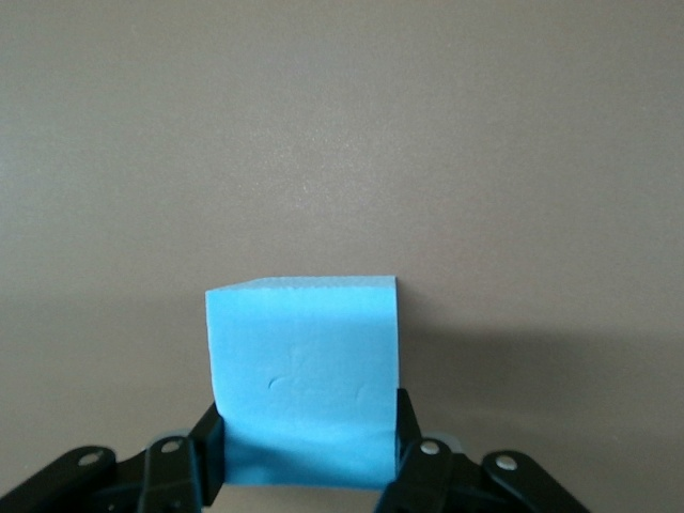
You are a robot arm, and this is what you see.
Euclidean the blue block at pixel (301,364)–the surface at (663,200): 6 in
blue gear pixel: not in this picture
